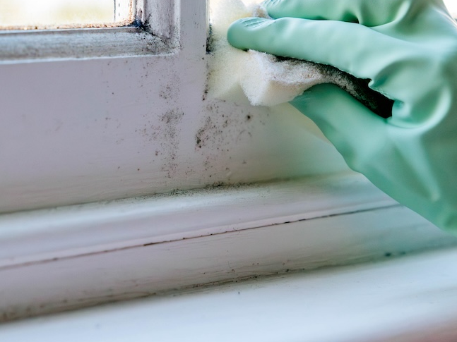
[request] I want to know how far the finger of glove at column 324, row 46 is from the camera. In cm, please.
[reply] 37.4 cm
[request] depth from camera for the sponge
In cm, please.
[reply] 38.0 cm
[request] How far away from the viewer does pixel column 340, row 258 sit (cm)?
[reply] 41.2 cm
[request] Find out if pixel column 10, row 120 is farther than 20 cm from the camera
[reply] yes
